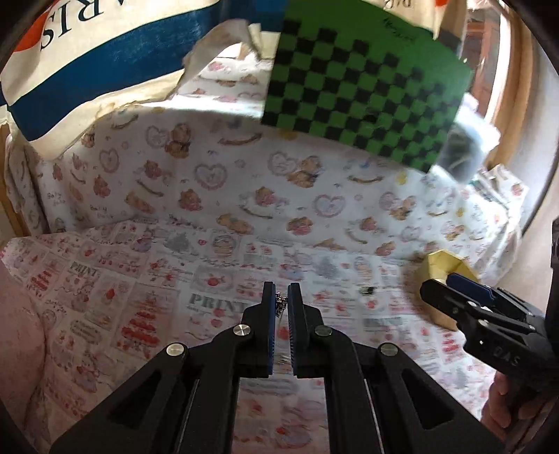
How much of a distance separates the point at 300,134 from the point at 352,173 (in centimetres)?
6.7

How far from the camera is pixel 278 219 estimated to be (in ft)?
0.811

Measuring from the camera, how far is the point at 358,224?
25.1cm

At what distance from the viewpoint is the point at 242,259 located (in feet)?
0.753

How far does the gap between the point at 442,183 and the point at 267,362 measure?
0.271m

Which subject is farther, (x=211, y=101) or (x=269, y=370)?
(x=211, y=101)

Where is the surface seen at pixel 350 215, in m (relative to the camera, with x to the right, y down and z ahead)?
(0.086, -0.021, 0.243)

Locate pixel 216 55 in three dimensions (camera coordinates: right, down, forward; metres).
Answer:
(-0.056, -0.161, 0.139)

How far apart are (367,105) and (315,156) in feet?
0.238

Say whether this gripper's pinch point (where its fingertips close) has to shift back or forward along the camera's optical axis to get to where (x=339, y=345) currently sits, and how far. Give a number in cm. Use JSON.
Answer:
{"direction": "back", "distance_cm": 6.3}

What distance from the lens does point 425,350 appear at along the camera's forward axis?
176 mm

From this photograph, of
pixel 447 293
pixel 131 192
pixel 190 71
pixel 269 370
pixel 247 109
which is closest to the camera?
pixel 269 370

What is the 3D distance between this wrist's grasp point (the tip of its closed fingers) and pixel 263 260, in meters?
0.104

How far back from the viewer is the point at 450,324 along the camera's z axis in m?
0.196

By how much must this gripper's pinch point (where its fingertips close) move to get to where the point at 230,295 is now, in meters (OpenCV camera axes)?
(-0.044, 0.023, 0.061)

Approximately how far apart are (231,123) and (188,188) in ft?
0.286

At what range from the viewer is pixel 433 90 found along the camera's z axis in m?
0.116

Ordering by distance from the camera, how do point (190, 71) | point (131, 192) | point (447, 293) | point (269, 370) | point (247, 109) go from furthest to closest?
point (131, 192)
point (247, 109)
point (190, 71)
point (447, 293)
point (269, 370)

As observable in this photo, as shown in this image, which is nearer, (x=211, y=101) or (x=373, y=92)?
(x=373, y=92)

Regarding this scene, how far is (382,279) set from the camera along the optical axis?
0.251m

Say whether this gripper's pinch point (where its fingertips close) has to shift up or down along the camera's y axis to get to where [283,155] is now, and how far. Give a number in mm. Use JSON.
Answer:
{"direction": "up", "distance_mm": 108}

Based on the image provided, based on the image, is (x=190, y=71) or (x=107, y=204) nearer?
(x=190, y=71)

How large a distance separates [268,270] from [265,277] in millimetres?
11

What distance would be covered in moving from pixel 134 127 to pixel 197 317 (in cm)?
19.9

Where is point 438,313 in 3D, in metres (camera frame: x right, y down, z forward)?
(0.206, 0.102, 0.203)

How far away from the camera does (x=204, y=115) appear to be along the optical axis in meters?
0.169

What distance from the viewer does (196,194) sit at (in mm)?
223
